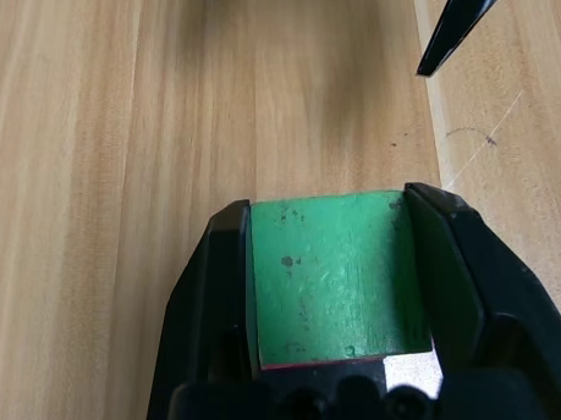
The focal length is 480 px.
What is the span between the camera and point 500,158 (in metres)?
0.21

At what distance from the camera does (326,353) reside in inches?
4.32

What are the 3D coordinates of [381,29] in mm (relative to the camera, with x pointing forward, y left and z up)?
(235, -50, 89)

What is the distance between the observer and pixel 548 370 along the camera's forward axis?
7.3cm

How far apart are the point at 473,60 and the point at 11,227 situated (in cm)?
22.4

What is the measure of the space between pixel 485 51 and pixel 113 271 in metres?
0.20

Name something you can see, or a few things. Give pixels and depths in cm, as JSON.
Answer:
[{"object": "green block", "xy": [328, 280], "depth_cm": 11.4}]

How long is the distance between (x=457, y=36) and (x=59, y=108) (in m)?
0.18

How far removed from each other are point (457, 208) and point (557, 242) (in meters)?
0.13

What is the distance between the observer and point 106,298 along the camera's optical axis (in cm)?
19.4

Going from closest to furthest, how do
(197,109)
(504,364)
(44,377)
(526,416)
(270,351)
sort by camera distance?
(526,416), (504,364), (270,351), (44,377), (197,109)

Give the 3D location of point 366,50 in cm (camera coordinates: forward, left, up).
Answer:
(23.2, -4.1, 7.7)

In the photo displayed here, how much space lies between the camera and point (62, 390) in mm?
183

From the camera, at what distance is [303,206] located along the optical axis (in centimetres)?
12.0

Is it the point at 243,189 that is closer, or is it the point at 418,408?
the point at 418,408

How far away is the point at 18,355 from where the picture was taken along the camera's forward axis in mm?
186

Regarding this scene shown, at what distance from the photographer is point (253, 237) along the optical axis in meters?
0.12
